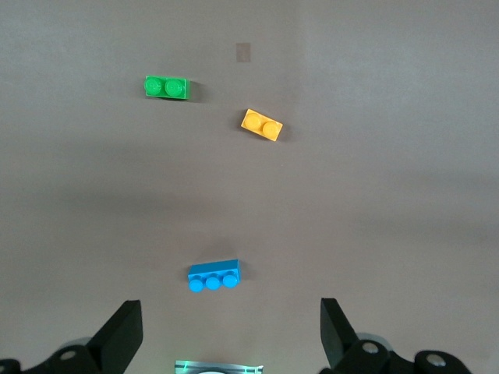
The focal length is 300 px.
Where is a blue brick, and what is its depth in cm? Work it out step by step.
Pixel: (210, 276)
Opposite edges: (189, 279), (240, 272)
Size in pixels = √((240 − 189)² + (279 − 272)²) = 51 px
True size ≈ 9.5 cm
Distance from the camera = focal length × true size ÷ size in pixels = 300 × 9.5 ÷ 51 = 55.9 cm
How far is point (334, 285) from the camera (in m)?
0.618
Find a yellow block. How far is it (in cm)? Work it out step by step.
Pixel: (255, 122)
Opposite edges: (245, 117), (279, 133)
Size in pixels = √((279 − 245)² + (133 − 117)²) = 38 px
True size ≈ 6.0 cm
Distance from the camera = focal length × true size ÷ size in pixels = 300 × 6.0 ÷ 38 = 47.4 cm
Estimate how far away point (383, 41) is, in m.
0.494
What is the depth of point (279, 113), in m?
0.524
